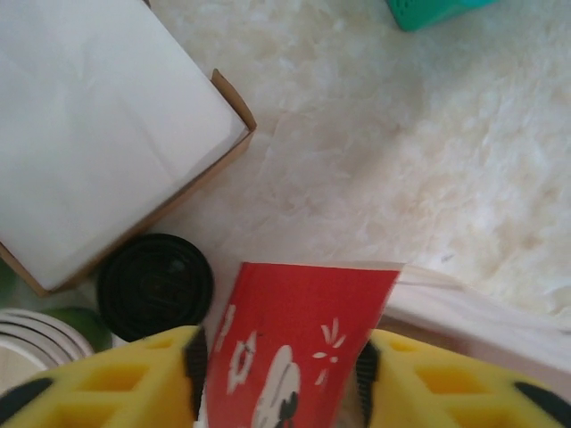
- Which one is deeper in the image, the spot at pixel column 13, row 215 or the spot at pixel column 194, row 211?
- the spot at pixel column 194, row 211
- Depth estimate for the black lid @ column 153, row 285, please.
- 29.6 centimetres
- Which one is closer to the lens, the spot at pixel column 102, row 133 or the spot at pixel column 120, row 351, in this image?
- the spot at pixel column 120, row 351
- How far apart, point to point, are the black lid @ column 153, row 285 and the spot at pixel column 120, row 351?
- 23.4 centimetres
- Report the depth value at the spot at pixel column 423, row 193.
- 38.7 centimetres
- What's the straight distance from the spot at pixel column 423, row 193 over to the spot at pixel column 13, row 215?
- 38.0 centimetres
